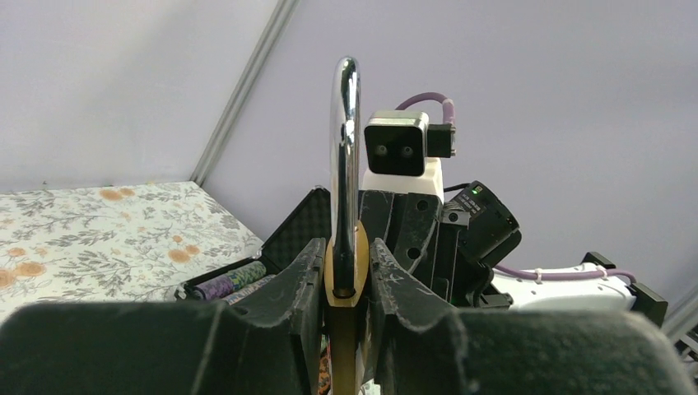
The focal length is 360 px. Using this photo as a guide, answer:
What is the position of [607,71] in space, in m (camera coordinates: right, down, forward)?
(0.481, -0.243, 0.655)

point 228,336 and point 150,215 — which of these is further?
point 150,215

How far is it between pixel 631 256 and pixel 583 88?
334 mm

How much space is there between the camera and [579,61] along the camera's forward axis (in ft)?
2.19

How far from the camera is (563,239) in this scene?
0.71m

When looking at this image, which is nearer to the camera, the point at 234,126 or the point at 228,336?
the point at 228,336

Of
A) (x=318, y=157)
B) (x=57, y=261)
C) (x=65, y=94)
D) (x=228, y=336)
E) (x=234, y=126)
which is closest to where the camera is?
(x=228, y=336)

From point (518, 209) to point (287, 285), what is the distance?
0.73 metres

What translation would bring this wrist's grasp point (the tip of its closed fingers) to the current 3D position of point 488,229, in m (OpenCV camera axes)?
(0.123, 0.006, 0.159)

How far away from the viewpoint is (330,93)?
2.767 feet

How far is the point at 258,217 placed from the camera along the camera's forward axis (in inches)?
37.12

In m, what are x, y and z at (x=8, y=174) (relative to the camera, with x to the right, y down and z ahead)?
(-0.563, -0.043, 0.577)

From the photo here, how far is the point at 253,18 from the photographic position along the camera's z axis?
0.81m

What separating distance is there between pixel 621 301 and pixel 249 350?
467mm

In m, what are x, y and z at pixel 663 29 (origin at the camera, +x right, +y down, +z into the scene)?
(0.555, -0.305, 0.622)

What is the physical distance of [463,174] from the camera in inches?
29.90

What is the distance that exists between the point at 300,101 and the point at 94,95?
1.378ft

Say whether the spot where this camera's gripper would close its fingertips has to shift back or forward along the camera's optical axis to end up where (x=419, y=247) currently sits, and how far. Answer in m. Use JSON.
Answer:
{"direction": "forward", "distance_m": 0.059}

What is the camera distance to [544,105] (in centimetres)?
69.5

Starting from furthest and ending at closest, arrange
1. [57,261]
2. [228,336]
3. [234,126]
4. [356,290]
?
[234,126]
[57,261]
[356,290]
[228,336]

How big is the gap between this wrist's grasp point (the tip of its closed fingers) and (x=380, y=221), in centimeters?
7.8

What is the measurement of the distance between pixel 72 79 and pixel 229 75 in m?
0.34

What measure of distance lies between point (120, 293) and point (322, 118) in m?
0.55

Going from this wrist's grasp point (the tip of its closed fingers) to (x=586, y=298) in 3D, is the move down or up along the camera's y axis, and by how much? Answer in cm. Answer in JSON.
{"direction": "down", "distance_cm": 8.5}

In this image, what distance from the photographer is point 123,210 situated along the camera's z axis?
2.307 feet

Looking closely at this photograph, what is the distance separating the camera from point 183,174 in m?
0.94

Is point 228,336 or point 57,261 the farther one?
point 57,261
